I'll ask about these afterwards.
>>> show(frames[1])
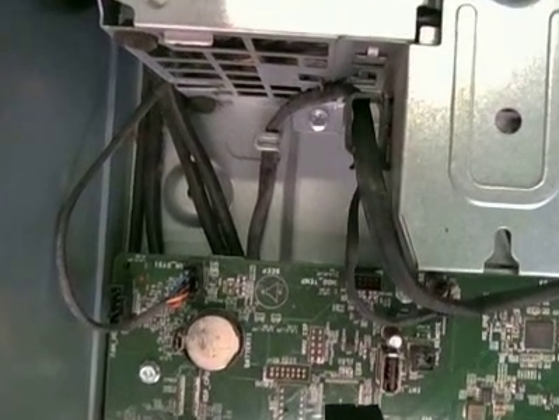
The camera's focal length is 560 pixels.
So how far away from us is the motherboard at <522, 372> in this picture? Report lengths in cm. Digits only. 20.5
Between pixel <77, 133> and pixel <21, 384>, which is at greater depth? pixel <77, 133>
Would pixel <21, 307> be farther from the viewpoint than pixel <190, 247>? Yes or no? No.
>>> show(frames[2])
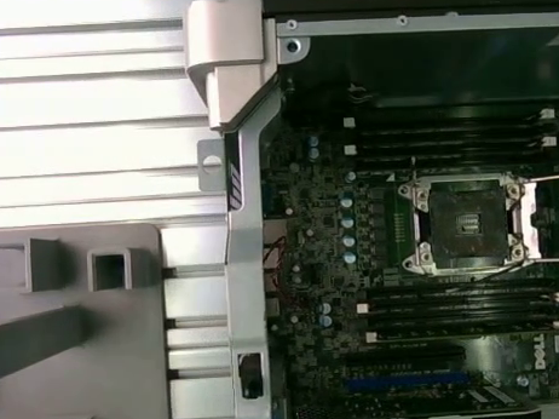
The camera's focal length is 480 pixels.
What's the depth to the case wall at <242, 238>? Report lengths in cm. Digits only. 21.9
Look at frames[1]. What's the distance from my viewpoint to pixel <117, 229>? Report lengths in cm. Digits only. 21.7
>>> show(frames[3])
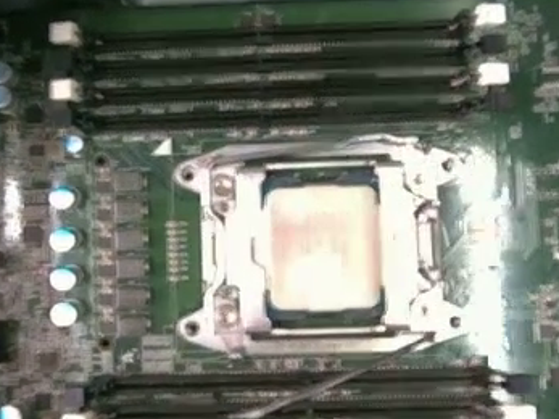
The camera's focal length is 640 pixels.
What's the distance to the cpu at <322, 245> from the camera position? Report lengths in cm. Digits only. 22.6
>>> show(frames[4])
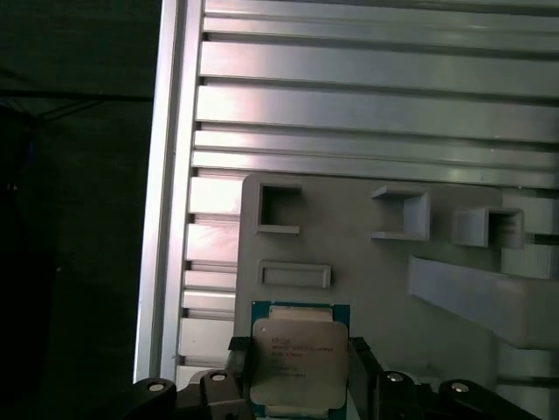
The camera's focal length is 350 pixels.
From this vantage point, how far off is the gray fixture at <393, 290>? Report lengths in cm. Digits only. 28.4
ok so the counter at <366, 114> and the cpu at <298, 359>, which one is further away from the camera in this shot counter
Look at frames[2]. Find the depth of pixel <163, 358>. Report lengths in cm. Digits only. 36.8
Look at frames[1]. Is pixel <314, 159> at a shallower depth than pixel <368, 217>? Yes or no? No.
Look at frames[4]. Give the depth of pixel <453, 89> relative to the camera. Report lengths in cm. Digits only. 29.8
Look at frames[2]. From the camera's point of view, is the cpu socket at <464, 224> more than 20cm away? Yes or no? Yes.
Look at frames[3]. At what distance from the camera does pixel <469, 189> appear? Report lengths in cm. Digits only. 23.8
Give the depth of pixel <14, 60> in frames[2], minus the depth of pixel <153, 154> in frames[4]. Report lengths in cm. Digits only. 9.9
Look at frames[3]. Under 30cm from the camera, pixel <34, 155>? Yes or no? Yes.
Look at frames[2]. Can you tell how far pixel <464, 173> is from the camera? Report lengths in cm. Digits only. 36.1
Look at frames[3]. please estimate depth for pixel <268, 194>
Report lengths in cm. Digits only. 22.7
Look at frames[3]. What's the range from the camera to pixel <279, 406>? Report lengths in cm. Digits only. 22.6
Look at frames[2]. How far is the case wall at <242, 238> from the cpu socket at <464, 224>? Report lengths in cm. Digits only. 20.7
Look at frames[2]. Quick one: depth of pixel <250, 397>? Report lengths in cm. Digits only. 20.4
